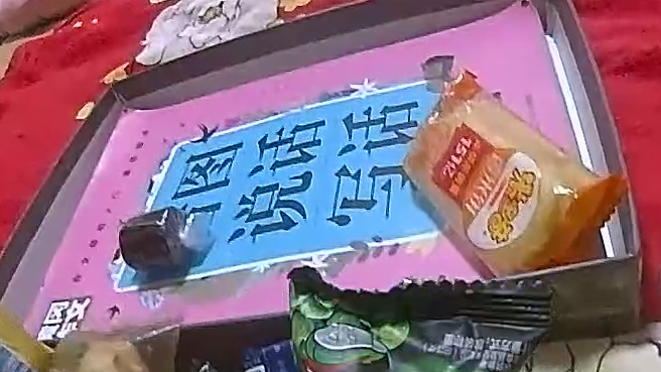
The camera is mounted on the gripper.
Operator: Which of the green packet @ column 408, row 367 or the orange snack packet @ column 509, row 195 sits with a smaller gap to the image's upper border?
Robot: the orange snack packet
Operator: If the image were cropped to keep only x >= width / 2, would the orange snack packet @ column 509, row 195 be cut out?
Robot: no
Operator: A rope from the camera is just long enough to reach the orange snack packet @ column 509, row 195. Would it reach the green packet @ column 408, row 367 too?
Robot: yes
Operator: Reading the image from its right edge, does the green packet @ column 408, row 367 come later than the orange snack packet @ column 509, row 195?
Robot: yes
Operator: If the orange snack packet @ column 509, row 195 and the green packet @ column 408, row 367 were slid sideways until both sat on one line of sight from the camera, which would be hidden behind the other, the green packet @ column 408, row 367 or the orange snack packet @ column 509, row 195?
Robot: the orange snack packet
